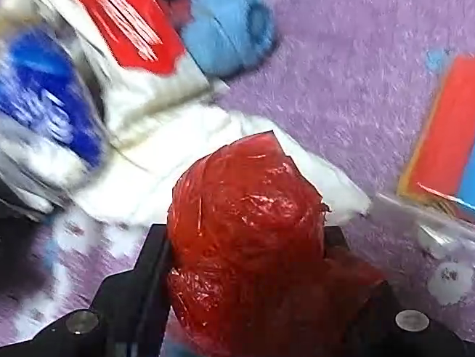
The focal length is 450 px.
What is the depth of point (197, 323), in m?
0.095
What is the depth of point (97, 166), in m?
0.183
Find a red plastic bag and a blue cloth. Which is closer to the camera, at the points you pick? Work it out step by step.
Red plastic bag: pixel (268, 302), depth: about 9.3 cm
Blue cloth: pixel (228, 37), depth: about 22.1 cm
Depths: 9.3 < 22.1
Closer: red plastic bag
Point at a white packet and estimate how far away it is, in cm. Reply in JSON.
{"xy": [147, 73], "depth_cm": 20.0}
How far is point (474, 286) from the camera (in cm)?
14.8
